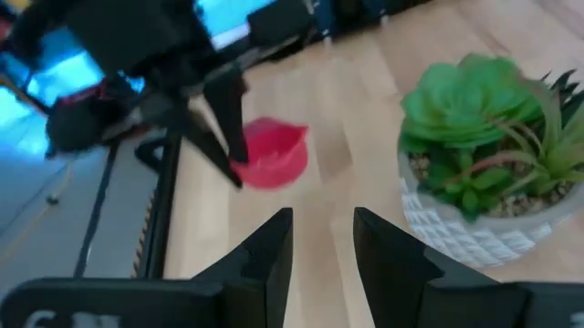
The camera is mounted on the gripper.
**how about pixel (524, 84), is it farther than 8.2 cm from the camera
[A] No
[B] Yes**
B

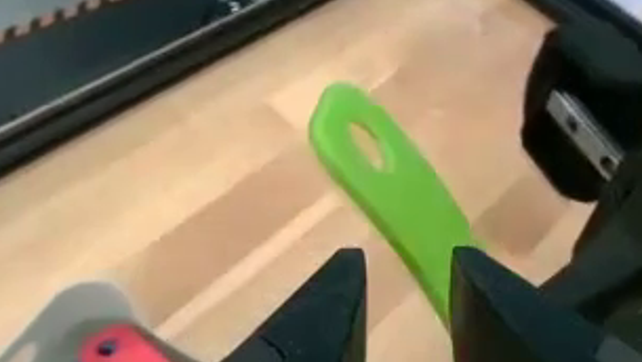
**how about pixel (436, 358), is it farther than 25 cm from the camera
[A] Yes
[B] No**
A

